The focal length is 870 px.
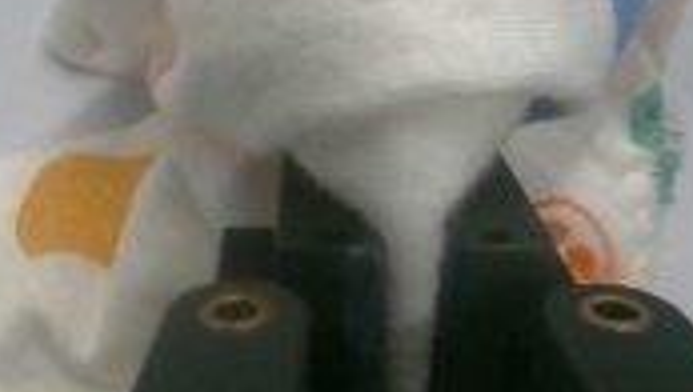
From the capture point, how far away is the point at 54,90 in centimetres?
16.5

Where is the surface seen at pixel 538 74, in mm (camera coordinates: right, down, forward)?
(21, -13, 96)

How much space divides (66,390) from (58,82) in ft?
0.209

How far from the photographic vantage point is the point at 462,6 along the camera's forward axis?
94 millimetres

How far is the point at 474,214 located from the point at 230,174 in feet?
0.112

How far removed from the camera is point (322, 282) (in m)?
0.086

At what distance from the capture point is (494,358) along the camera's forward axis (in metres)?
0.088

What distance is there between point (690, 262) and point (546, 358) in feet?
0.440

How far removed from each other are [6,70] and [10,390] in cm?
6.5

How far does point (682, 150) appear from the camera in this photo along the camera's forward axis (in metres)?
0.216

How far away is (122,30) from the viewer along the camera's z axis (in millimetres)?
163

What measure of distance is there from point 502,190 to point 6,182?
0.302 feet

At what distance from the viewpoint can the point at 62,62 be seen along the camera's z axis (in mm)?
169

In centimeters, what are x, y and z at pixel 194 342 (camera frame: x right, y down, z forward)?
(-1.3, 1.3, 7.4)

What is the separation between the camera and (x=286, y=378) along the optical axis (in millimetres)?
70

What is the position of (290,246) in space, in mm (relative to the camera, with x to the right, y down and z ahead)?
(-6, 5, 87)

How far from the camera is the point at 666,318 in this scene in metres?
0.079
